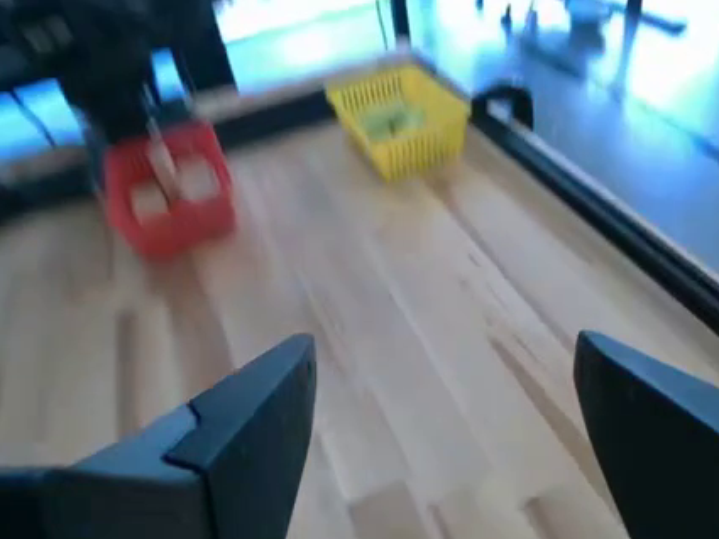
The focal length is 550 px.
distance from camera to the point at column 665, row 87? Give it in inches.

I'd say 93 in.

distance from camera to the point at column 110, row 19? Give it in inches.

I'd say 17 in.

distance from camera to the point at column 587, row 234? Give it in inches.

I'd say 18 in.

